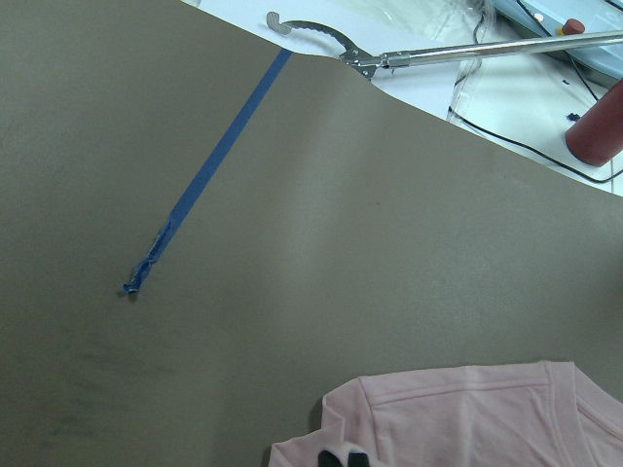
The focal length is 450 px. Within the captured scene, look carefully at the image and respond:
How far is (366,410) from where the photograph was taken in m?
0.26

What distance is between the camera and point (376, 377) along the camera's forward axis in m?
0.27

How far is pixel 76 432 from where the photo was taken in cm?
22.2

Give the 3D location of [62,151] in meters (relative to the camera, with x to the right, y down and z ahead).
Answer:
(-0.163, -0.056, 0.296)

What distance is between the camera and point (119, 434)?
0.23 metres

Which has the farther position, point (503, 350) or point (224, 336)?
point (503, 350)

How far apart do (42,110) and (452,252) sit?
0.994 feet

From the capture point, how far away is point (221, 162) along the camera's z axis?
321 mm

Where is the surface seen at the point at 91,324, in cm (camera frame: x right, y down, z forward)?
(-12.1, 4.8, 24.8)

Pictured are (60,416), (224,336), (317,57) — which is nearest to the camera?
(60,416)

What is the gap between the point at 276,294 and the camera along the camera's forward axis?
28.2 centimetres

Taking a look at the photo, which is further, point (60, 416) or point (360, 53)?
point (360, 53)

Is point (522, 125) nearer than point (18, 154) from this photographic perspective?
No

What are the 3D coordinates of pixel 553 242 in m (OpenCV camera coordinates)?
(0.191, 0.005, 0.358)

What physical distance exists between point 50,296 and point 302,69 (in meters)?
0.26

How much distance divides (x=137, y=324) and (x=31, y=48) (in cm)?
23.0

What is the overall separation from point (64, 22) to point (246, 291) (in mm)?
262

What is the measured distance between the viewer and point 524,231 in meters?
0.36

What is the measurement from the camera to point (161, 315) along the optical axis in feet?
0.85

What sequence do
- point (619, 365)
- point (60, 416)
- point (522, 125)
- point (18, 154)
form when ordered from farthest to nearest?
point (522, 125)
point (619, 365)
point (18, 154)
point (60, 416)

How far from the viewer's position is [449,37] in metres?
0.63

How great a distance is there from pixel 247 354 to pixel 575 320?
0.776 feet

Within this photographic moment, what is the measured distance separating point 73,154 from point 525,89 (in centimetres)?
57.6
